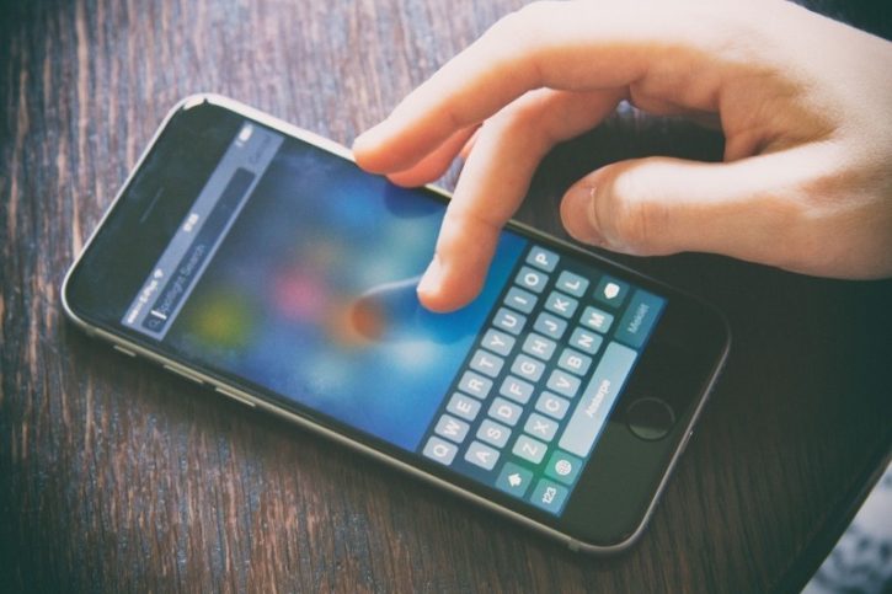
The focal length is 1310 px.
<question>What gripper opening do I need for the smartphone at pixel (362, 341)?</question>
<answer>5.6 centimeters wide.</answer>
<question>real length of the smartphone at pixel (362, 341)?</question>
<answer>About 13.0 centimeters, I think.</answer>
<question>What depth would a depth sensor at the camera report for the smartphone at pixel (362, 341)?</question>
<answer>Around 27.4 centimeters.</answer>
